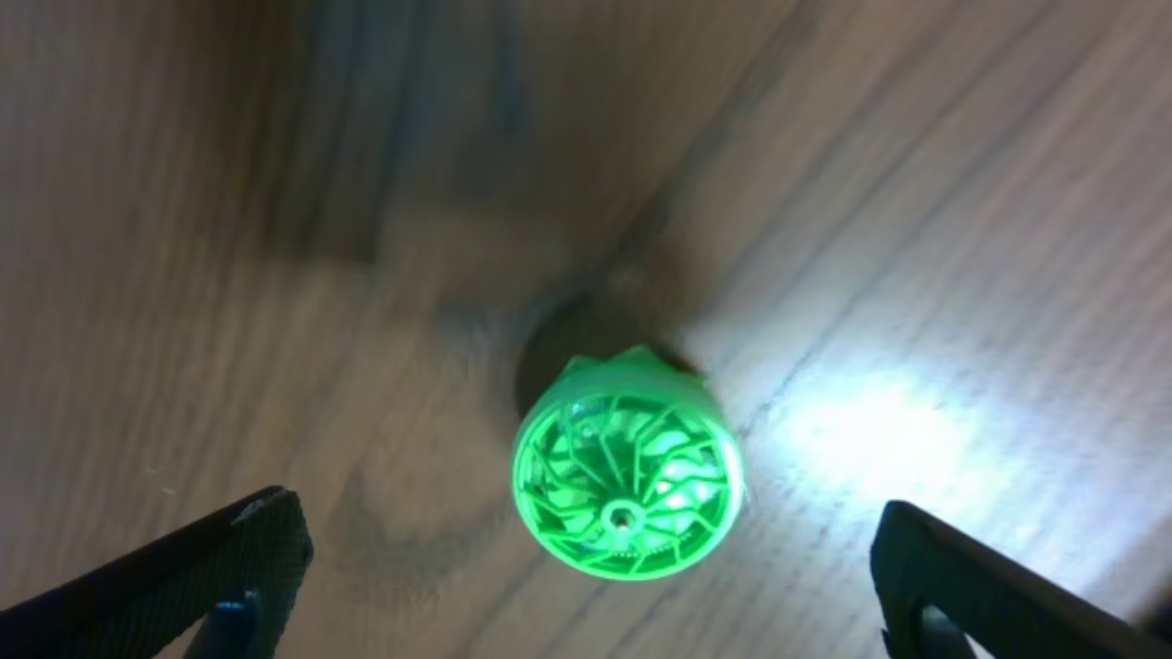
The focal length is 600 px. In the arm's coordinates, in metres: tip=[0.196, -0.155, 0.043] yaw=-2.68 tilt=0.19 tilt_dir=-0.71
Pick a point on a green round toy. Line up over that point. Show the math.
Green round toy: pixel (629, 469)
Spot straight below the gripper: (591, 457)
Offset right in the picture ≈ 0.008 m
Offset up in the picture ≈ -0.003 m
Picture right, in the arm's axes = (cos(yaw), sin(yaw)) = (cos(-2.68), sin(-2.68)) = (-0.895, -0.445)
Picture up, in the arm's axes = (-sin(yaw), cos(yaw)) = (0.445, -0.895)
Move = offset right × picture right + offset up × picture up = 0.008 × (-0.895, -0.445) + (-0.003) × (0.445, -0.895) = (-0.008, -0.001) m
Target = tip + move = (0.196, -0.155) + (-0.008, -0.001) = (0.188, -0.156) m
Distance to move = √((-0.008)² + (-0.001)²) = 0.008 m
Lined up to begin with (within 0.02 m)? 0.008 < 0.02, so yes
